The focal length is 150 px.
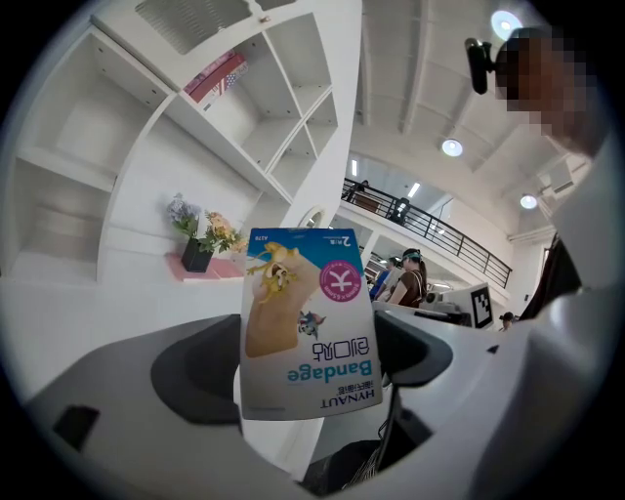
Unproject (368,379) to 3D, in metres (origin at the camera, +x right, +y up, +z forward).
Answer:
(0.038, -0.088, 0.074)

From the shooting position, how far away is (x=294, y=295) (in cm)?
10.0

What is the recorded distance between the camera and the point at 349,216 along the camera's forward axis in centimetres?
425.7

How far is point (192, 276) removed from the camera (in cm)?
49.0

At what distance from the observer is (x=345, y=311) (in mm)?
97

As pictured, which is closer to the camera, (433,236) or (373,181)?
(433,236)

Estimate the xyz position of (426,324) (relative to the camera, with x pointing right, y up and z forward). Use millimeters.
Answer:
(63, -42, 63)

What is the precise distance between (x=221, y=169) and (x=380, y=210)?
14.636 ft

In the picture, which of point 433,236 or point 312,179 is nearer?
point 312,179

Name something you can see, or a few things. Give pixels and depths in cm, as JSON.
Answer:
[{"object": "box", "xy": [308, 323], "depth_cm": 9.3}]

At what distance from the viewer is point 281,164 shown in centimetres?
85.8

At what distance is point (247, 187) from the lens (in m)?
0.774

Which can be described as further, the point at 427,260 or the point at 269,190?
the point at 427,260

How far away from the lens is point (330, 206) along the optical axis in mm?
2250

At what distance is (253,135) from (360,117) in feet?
19.061

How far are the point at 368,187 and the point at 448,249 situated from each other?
10.377ft

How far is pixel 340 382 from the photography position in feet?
0.239

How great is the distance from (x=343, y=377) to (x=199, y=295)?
1.891ft
